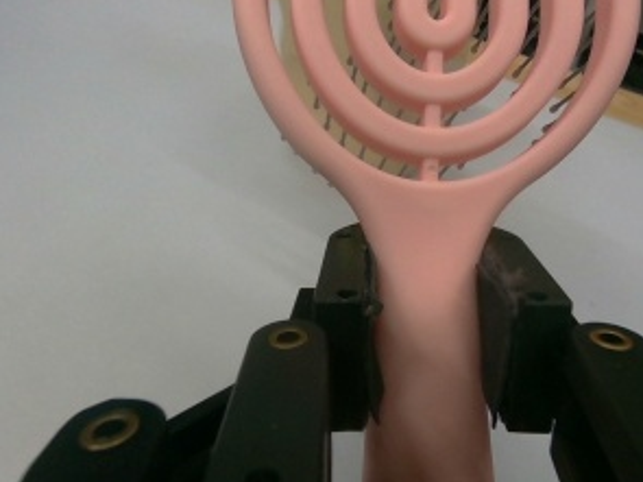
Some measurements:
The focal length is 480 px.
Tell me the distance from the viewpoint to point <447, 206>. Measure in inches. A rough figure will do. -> It's roughly 3 in from the lens.
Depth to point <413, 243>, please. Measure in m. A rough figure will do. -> Around 0.08 m.
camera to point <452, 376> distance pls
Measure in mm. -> Its depth is about 81 mm.
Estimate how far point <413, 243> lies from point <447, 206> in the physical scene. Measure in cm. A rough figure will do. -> 1 cm
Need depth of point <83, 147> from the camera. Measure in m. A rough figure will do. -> It's about 0.29 m away.
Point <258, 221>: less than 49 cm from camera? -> Yep.
